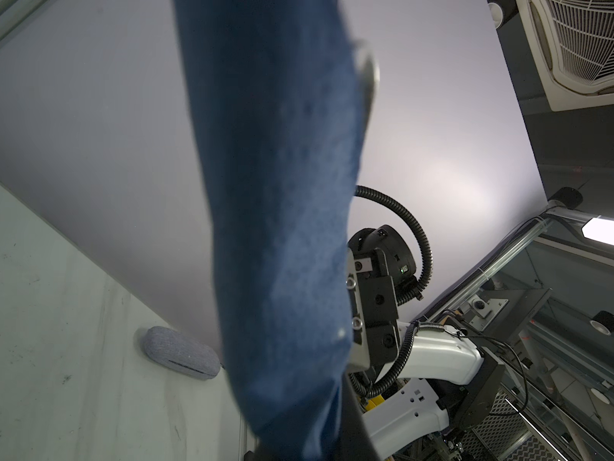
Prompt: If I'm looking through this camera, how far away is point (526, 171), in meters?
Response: 0.689 meters

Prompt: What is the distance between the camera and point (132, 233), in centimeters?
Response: 54.7 centimeters

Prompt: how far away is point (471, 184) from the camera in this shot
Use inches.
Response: 26.3 inches

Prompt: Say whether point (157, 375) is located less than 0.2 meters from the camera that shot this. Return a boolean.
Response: false

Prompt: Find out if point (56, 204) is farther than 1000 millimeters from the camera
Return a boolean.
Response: false

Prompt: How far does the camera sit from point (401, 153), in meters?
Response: 0.606 meters

